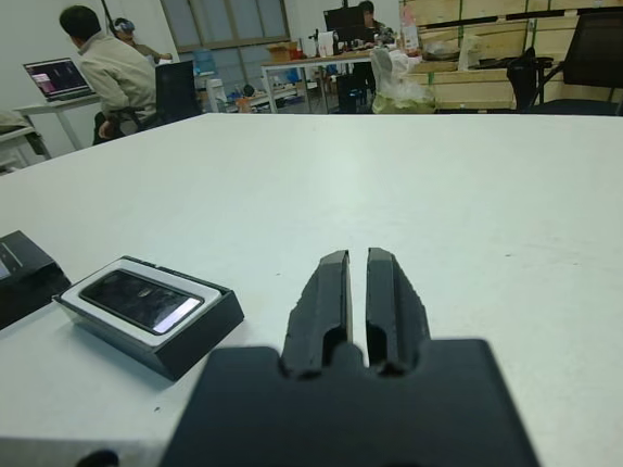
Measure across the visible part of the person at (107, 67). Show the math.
True size: about 35.9 cm
Opposite edges: (84, 74), (145, 57)
Size in pixels = sqrt((145 - 84)^2 + (74 - 57)^2) = 63 px
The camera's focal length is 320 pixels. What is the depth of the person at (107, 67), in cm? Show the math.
Distance from the camera = focal length * true size / size in pixels = 320 * 35.9 / 63 = 182.3 cm
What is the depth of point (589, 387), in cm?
13.5
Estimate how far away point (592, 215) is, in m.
0.245
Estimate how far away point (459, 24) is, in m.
2.432
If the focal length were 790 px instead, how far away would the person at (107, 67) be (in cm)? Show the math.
Distance from the camera = focal length * true size / size in pixels = 790 * 35.9 / 63 = 450.2 cm
